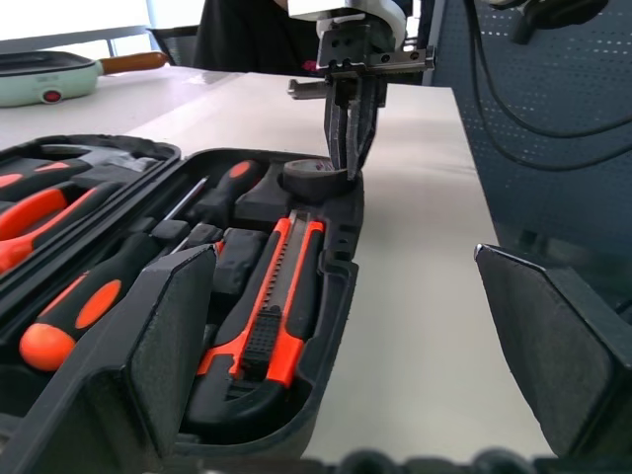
Range to the point at x=31, y=98? Answer: Maybe 526 millimetres.
What's the 3D distance the point at x=209, y=115 to the point at x=3, y=351? Answer: 419 millimetres
Could you estimate how far the point at x=209, y=115 is from the camera? Answer: Approximately 511 millimetres.
If you stretched a string from the point at x=31, y=98 straight to the point at x=149, y=273, how long would it be? Answer: It's about 609 millimetres.
Say which is more distant from the camera: the point at x=107, y=451 or the point at x=230, y=337. Answer: The point at x=230, y=337, by depth.
How far is the point at x=3, y=351 from me, looking through this camera? Answer: Approximately 148 millimetres.
distance camera the point at x=92, y=181 Answer: 267 millimetres, roughly.
Would the point at x=149, y=273 be more than 100 millimetres from the camera in this shot? (yes/no) Answer: No
